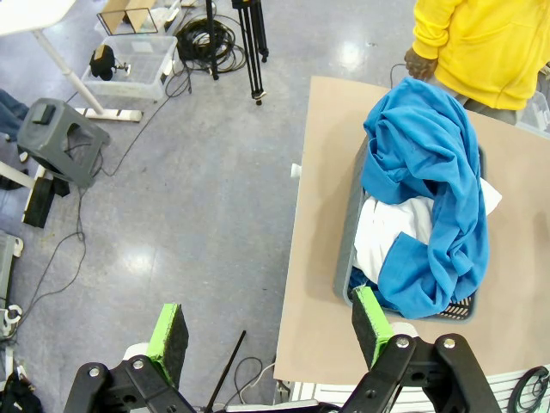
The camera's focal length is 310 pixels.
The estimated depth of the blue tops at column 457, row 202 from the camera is 0.33 m.
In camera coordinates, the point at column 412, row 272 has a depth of 0.37 m.
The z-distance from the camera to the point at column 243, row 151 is 1.51 m.
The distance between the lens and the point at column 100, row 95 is 1.60 m.
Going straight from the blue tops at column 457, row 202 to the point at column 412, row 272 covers 0.11 m.
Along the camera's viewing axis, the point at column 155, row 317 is 1.32 m out.
